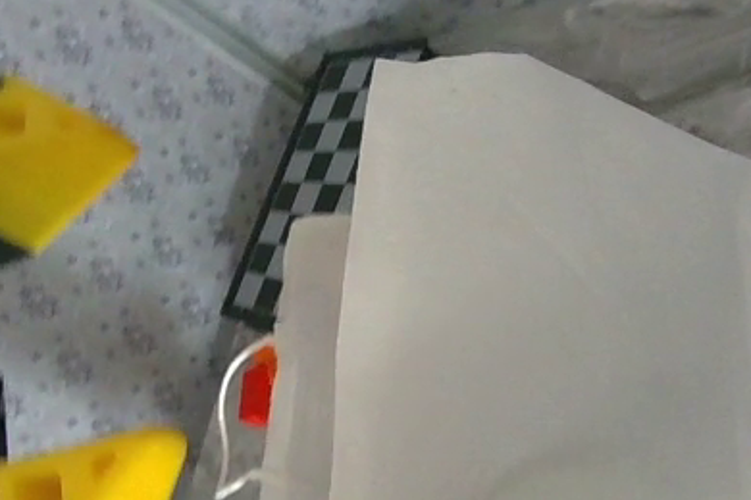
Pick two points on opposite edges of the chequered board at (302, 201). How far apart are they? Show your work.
Real span ≈ 35.5 cm
Endpoints: (241, 319), (383, 46)
Span in the image = sqrt((383 - 241)^2 + (319 - 46)^2) = 308 px
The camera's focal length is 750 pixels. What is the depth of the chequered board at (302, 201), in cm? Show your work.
Distance = focal length * real span / span in the image = 750 * 35.5 / 308 = 86.4 cm
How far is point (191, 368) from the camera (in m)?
0.976
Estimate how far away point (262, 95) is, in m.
1.051
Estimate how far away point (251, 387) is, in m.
0.851
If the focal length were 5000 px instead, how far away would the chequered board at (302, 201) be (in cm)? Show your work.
Distance = focal length * real span / span in the image = 5000 * 35.5 / 308 = 576.3 cm
